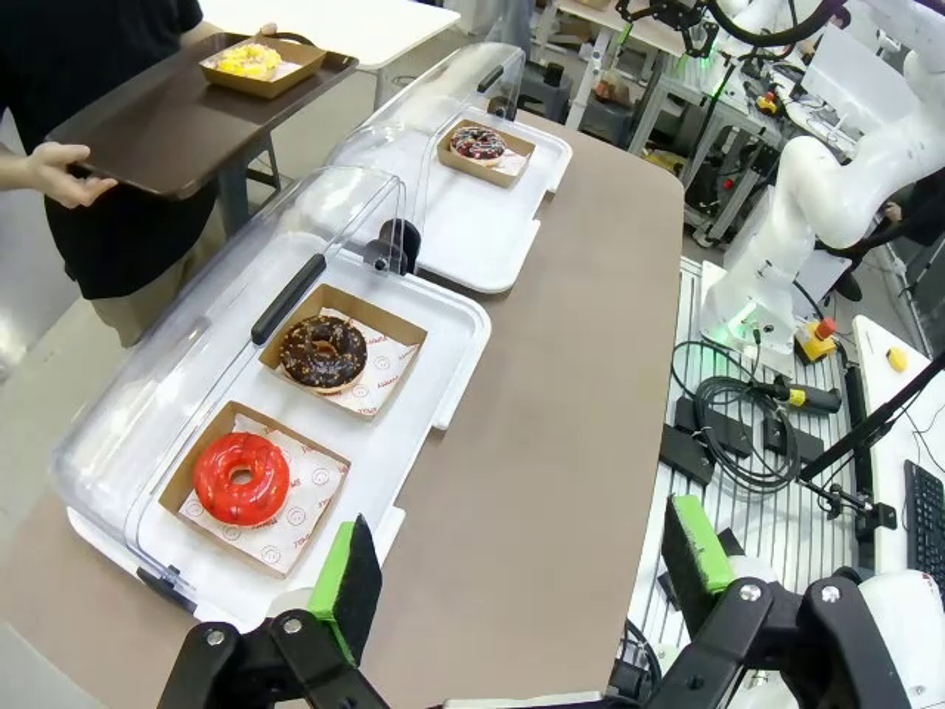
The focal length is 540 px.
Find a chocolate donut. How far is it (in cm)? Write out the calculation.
Position in the image: (322, 355)
Endpoints: (287, 335), (362, 370)
Size in the image = sqrt((362 - 287)**2 + (370 - 335)**2) = 83 px
True size ~ 9.1 cm
Depth = focal length * true size / size in the image = 540 * 9.1 / 83 = 59.2 cm
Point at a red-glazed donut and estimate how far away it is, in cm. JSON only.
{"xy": [244, 505], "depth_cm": 43.7}
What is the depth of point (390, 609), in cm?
45.0
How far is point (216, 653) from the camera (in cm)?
8.3
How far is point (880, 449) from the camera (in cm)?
79.7
